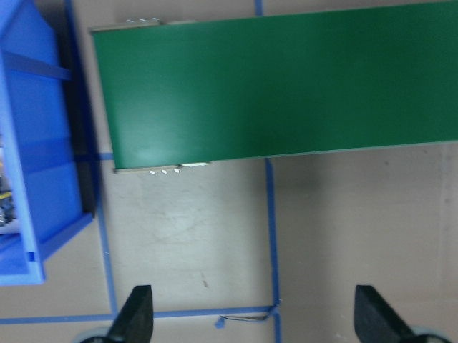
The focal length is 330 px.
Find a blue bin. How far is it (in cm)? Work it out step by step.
Location: (39, 166)
Endpoints: (45, 22), (45, 259)
Apparent size = 259 − 22 = 237 px
Actual size ≈ 27.4 cm
Depth = focal length × actual size ÷ apparent size = 330 × 27.4 ÷ 237 = 38.2 cm
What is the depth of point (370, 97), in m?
0.374
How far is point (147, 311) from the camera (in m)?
0.136
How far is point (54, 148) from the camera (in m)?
0.395
